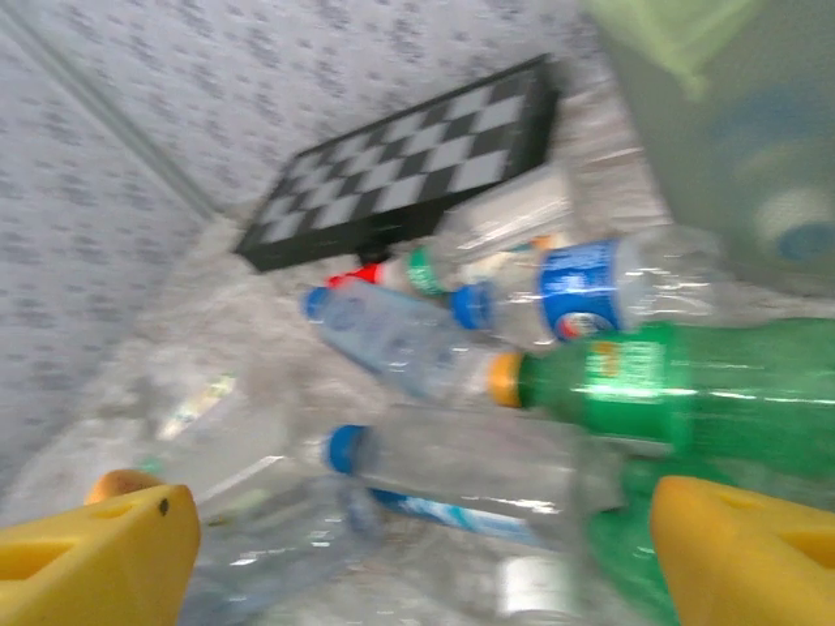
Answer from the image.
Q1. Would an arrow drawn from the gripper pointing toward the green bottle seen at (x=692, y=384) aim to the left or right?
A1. right

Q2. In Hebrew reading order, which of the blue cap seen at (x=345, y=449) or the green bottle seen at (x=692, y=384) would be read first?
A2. the green bottle

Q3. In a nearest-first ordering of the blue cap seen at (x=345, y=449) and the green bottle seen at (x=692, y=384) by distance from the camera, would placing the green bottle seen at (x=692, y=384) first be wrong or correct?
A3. correct

